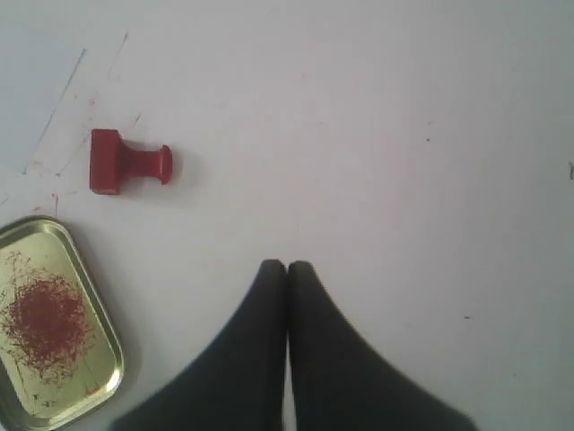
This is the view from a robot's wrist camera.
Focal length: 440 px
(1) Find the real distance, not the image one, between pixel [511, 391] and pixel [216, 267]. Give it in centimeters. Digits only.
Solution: 22.2
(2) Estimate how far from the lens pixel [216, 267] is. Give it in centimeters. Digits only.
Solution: 31.4
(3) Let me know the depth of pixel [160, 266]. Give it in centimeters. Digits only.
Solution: 31.2
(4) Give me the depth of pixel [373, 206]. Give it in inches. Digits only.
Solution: 13.0
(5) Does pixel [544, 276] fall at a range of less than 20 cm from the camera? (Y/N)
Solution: N.
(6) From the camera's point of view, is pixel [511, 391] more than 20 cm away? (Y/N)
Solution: Y.
